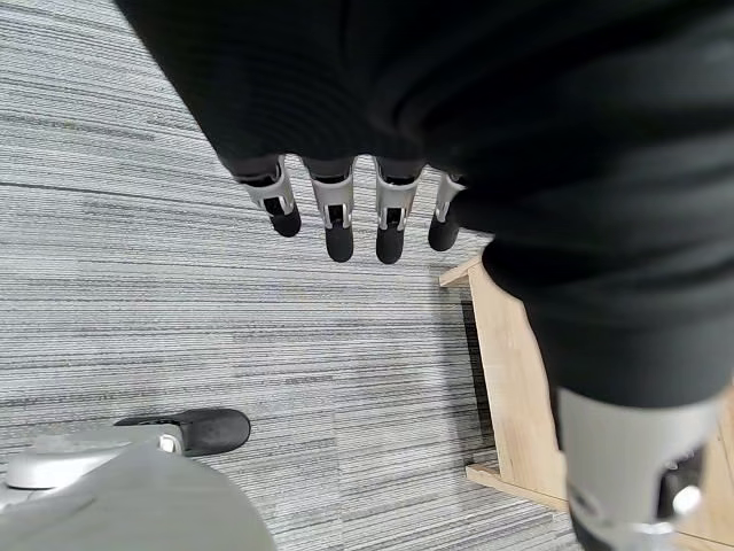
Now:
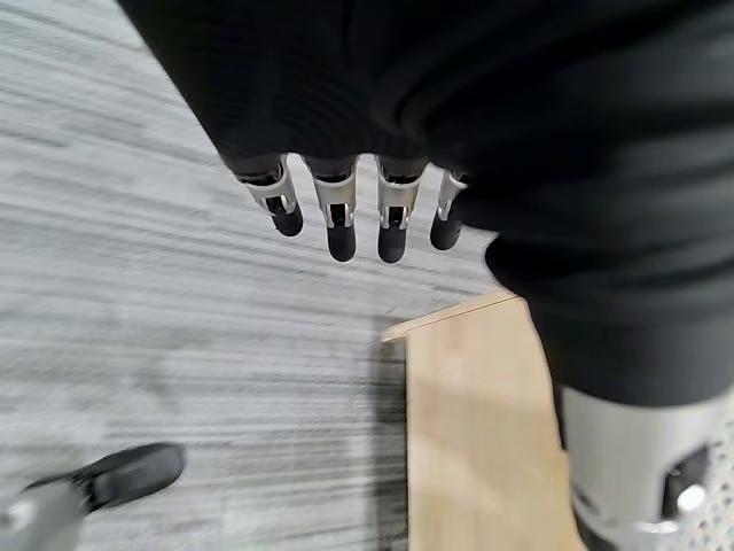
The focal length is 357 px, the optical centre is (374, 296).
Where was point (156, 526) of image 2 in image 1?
[284, 447]
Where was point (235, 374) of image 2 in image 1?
[327, 321]
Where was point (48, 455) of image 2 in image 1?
[192, 395]
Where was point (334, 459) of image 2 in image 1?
[415, 388]
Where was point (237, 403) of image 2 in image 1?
[332, 344]
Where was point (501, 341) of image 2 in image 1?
hidden
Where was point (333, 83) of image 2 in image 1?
on the gripper
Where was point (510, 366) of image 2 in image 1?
hidden
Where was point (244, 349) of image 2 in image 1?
[331, 299]
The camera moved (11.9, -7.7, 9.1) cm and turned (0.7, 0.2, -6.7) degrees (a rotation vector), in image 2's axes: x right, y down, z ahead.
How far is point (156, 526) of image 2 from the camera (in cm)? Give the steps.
Same point in image 1: (284, 447)
Lens distortion: small
With the camera's turn undone = (284, 447) rotated by (-0.7, -0.2, 6.7) degrees = (265, 441)
Disparity in x = 265 − 156 = 109 px
Pixels from centre = 265 − 374 = -109 px
Depth = (focal length × move right − pixels from centre × move ahead) ÷ disparity = (357 × 11.9 − (-109) × 9.1) ÷ 109 = (4248.3 − (-991.9)) ÷ 109 = 5240.2 ÷ 109 = 48.1 cm
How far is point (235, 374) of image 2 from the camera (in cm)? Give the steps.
Same point in image 1: (327, 321)
Lens distortion: small
With the camera's turn undone = (327, 321) rotated by (-0.7, -0.2, 6.7) degrees = (323, 320)
Disparity in x = 323 − 235 = 88 px
Pixels from centre = 323 − 374 = -51 px
Depth = (focal length × move right − pixels from centre × move ahead) ÷ disparity = (357 × 11.9 − (-51) × 9.1) ÷ 88 = (4248.3 − (-464.1)) ÷ 88 = 4712.4 ÷ 88 = 53.5 cm
